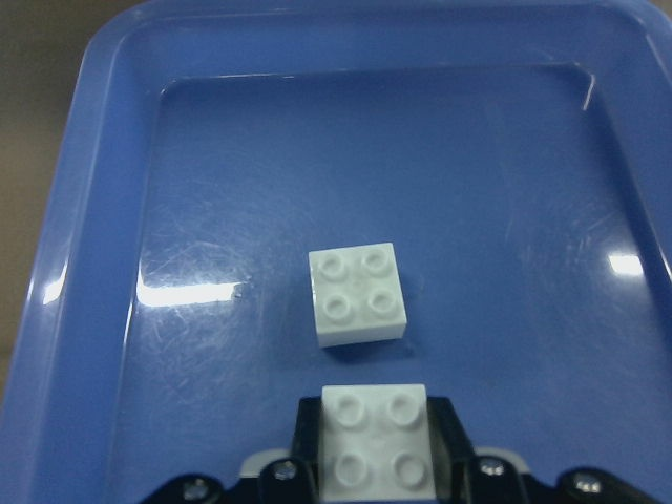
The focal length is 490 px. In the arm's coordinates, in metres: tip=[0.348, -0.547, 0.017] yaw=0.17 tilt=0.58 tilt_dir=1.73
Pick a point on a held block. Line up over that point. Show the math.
Held block: pixel (377, 442)
Spot straight below the gripper: (375, 431)
Gap right in the picture ≈ -0.001 m
Gap up in the picture ≈ -0.005 m
Picture right, in the arm's axes = (cos(yaw), sin(yaw)) = (cos(0.17), sin(0.17)) = (0.986, 0.169)
Picture up, in the arm's axes = (-sin(yaw), cos(yaw)) = (-0.169, 0.986)
Move = gap right × picture right + gap up × picture up = -0.001 × (0.986, 0.169) + (-0.005) × (-0.169, 0.986) = (0.000, -0.005) m
Target = tip + move = (0.348, -0.547) + (0.000, -0.005) = (0.348, -0.552) m
Distance to move = √(0.000² + (-0.005)²) = 0.005 m
Lined up already (within 0.02 m)? 0.005 < 0.02, so yes
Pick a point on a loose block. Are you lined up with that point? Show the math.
Loose block: pixel (357, 295)
Spot straight below the gripper: (375, 431)
Gap right in the picture ≈ -0.005 m
Gap up in the picture ≈ 0.043 m
Picture right, in the arm's axes = (cos(yaw), sin(yaw)) = (cos(0.17), sin(0.17)) = (0.986, 0.169)
Picture up, in the arm's axes = (-sin(yaw), cos(yaw)) = (-0.169, 0.986)
Move = gap right × picture right + gap up × picture up = -0.005 × (0.986, 0.169) + 0.043 × (-0.169, 0.986) = (-0.012, 0.042) m
Target = tip + move = (0.348, -0.547) + (-0.012, 0.042) = (0.336, -0.505) m
Distance to move = √((-0.012)² + 0.042²) = 0.044 m
Lined up (within 0.02 m)? 0.044 ≥ 0.02, so no
